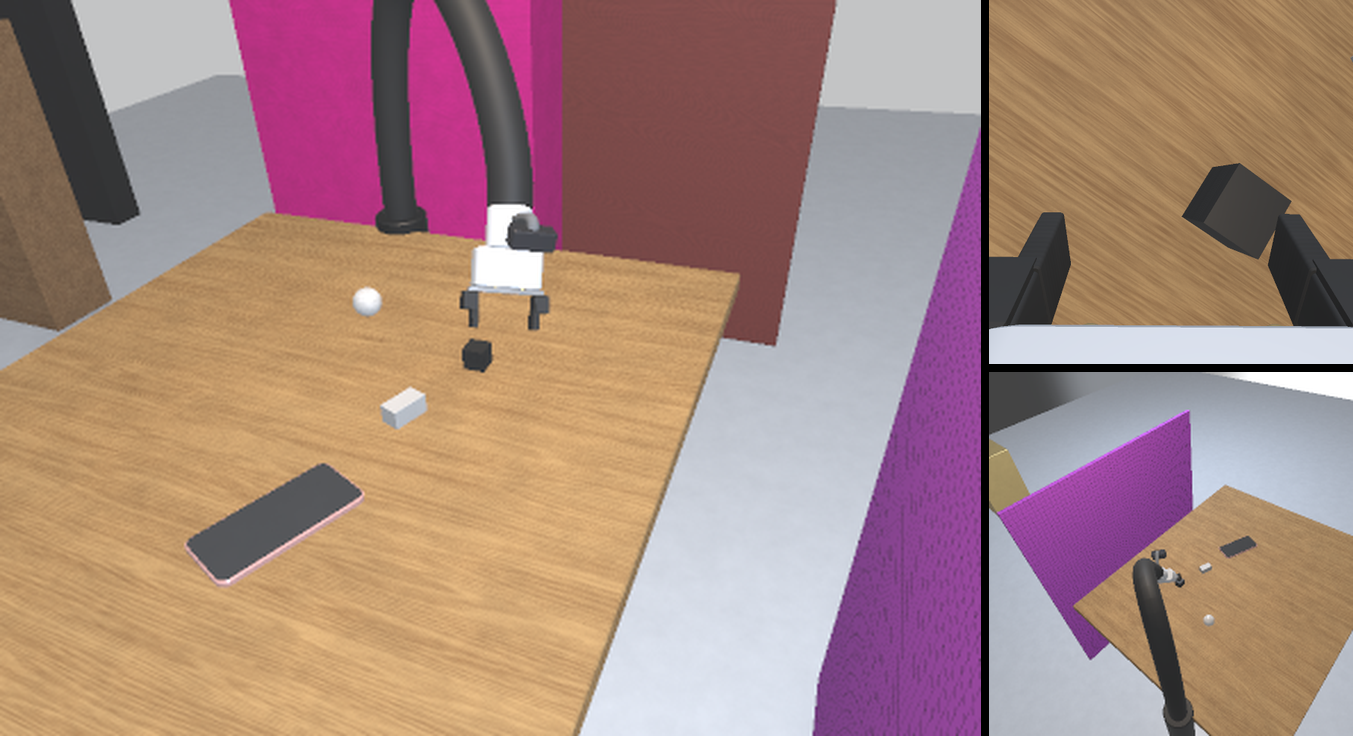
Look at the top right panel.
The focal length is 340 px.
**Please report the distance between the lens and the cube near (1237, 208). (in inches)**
about 5.3 inches

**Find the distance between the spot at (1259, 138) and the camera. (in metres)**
about 0.169 metres

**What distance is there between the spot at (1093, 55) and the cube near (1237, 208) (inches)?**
about 3.6 inches

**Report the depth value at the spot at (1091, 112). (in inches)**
about 5.8 inches

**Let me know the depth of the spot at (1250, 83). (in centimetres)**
about 16.8 centimetres

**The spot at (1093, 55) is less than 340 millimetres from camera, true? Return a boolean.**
true

